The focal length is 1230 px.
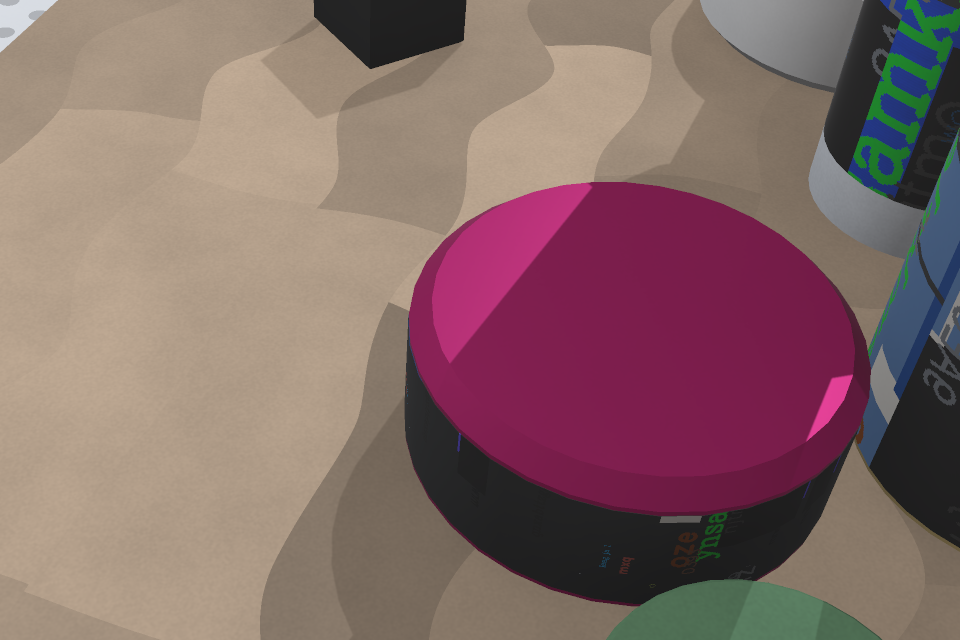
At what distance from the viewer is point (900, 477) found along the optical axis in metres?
0.23

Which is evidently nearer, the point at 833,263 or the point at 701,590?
the point at 701,590

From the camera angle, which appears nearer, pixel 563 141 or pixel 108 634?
pixel 108 634

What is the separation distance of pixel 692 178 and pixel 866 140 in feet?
0.15

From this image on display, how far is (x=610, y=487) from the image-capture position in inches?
7.74

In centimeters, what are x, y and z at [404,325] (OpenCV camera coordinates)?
(-1.6, 0.1, 26.7)

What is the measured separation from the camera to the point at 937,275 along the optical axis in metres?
0.21

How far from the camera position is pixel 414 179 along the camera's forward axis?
0.30 metres

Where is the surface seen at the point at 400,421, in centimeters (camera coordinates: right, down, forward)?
(-1.6, 2.0, 24.7)

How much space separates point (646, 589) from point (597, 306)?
0.167 ft

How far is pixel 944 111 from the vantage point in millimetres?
268

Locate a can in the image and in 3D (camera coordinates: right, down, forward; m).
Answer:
[629, 389], at (0.025, 0.012, 0.210)

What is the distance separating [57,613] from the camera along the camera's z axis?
21.0cm

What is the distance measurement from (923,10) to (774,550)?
0.400ft

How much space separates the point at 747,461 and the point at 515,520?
1.57 inches

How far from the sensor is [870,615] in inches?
8.73

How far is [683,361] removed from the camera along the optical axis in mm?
215

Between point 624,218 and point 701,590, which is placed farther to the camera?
point 624,218
